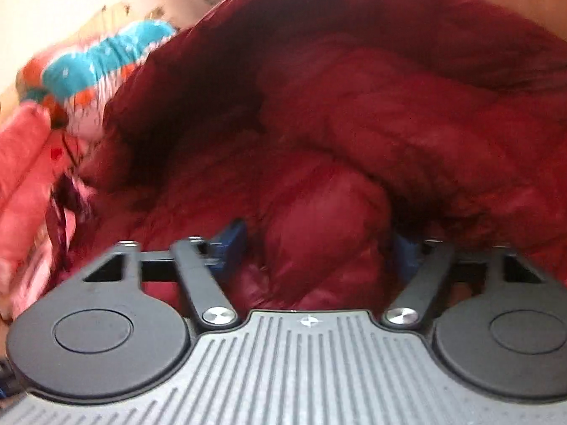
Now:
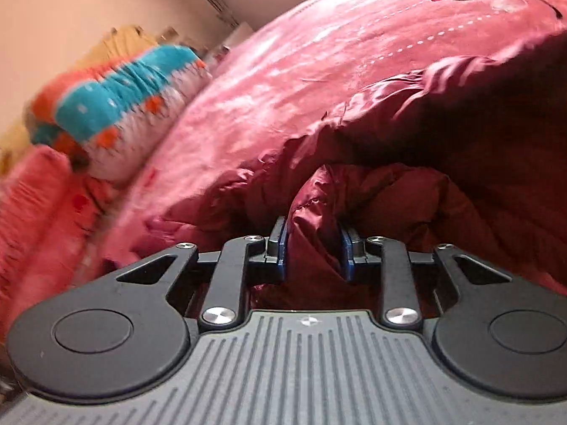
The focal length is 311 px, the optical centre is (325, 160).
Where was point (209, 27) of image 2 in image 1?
[196, 8]
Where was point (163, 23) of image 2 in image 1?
[152, 3]
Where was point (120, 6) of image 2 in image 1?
out of view
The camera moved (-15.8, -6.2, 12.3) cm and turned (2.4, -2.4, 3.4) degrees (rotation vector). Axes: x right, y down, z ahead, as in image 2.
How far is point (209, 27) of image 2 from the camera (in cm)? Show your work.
Same point in image 1: (196, 8)
Lens distortion: too large to triangulate
Estimated depth ≈ 241.0 cm
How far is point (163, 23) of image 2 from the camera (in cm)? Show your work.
Same point in image 1: (152, 3)
Lens distortion: too large to triangulate
Estimated depth ≈ 201.8 cm
